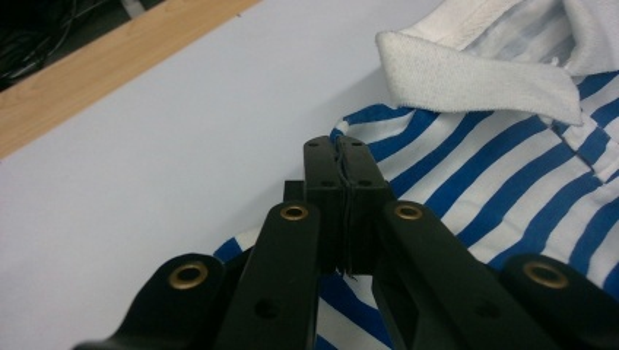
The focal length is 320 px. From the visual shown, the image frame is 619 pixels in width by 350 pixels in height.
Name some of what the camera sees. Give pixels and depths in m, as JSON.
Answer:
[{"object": "shirt", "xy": [511, 181], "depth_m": 0.145}]

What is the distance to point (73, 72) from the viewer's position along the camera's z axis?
27.3 cm

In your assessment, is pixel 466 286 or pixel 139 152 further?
pixel 139 152

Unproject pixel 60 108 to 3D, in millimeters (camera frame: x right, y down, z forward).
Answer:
(-201, -54, 254)

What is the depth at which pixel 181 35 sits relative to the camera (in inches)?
10.89

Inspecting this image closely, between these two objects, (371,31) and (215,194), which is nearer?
(215,194)

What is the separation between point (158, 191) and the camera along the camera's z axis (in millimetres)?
194

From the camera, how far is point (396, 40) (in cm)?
12.4

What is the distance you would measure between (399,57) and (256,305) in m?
0.11

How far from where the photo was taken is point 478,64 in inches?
4.72

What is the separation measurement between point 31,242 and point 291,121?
17.2cm

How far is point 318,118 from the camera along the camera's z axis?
0.664 ft

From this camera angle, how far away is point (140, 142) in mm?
211

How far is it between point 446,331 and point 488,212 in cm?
10.6

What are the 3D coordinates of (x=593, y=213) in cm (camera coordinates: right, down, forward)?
(12.5, 1.7, 13.8)

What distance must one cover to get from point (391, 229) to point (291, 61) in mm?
184

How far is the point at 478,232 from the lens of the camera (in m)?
0.14

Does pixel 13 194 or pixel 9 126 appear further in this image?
pixel 9 126
